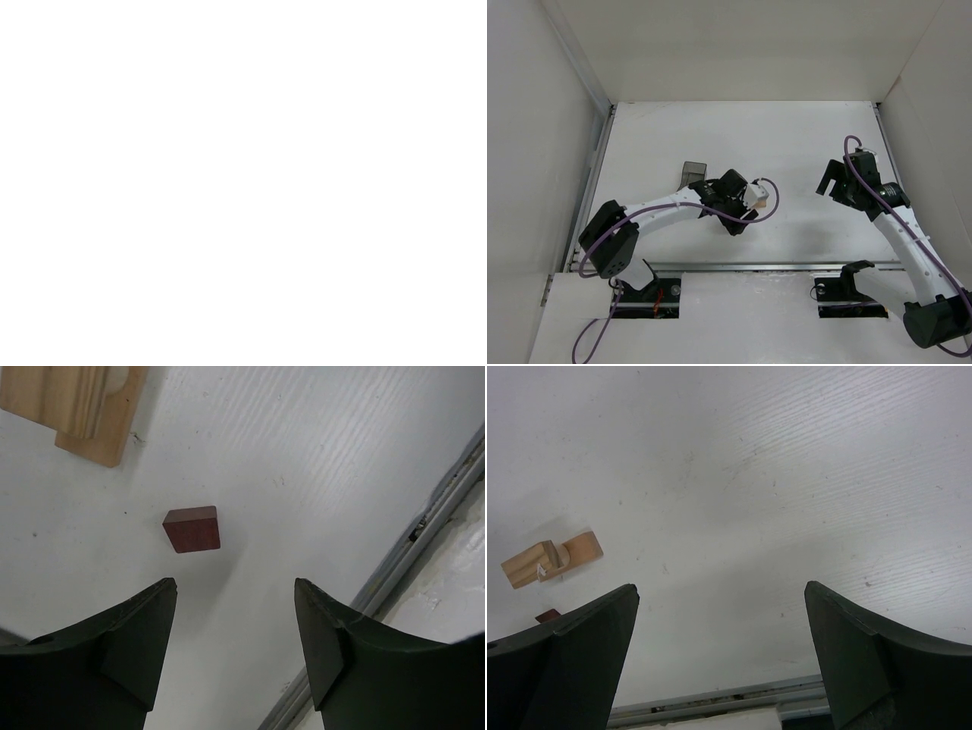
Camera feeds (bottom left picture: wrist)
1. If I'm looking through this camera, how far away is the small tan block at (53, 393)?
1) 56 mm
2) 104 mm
2) 104 mm
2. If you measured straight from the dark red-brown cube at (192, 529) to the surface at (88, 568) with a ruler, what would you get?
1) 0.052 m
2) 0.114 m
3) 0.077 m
3) 0.077 m
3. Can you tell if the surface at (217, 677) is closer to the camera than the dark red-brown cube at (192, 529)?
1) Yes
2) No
2) No
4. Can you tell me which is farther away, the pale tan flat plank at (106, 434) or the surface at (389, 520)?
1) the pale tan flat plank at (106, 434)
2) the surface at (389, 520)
2) the surface at (389, 520)
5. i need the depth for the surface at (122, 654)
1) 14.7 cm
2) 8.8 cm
2) 8.8 cm
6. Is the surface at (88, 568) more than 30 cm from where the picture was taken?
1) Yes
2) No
2) No
